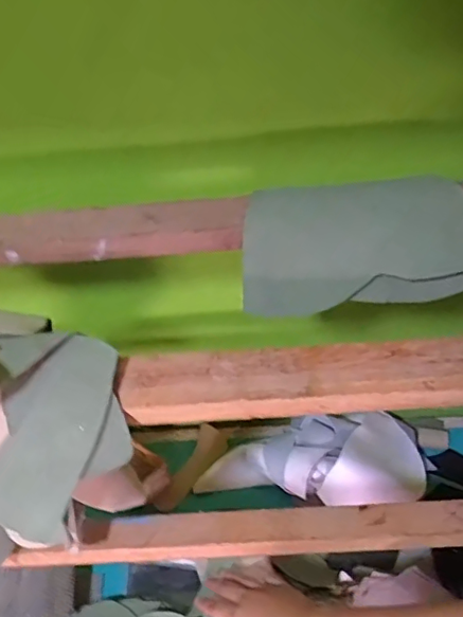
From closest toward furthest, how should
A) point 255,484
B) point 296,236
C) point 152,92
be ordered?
point 296,236
point 152,92
point 255,484

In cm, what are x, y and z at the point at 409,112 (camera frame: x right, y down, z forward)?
(17.6, -18.6, 66.1)

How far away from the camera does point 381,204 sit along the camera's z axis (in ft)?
1.576

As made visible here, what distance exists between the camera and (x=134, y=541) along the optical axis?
49.3 cm

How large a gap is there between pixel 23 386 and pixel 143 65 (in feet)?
1.207

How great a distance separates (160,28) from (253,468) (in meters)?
0.502

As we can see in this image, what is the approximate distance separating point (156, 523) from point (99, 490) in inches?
5.05

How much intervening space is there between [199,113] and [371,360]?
349 millimetres

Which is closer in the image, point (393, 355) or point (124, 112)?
point (393, 355)

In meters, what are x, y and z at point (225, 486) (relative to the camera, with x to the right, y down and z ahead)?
(-0.009, 0.243, 0.800)

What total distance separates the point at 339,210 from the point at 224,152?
181mm

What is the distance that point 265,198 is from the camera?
46.8 cm

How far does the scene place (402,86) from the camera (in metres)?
0.630

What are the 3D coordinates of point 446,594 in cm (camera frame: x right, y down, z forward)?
(23.5, 31.0, 61.9)

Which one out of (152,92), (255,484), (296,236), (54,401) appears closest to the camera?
(54,401)

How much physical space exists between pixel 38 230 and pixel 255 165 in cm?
23.3

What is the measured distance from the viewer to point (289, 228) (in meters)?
0.466

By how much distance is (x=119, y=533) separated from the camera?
49.2 cm

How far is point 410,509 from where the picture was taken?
1.630ft

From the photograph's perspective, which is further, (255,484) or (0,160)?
(255,484)

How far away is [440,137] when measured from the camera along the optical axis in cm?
64.9

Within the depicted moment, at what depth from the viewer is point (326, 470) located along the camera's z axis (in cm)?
73.2
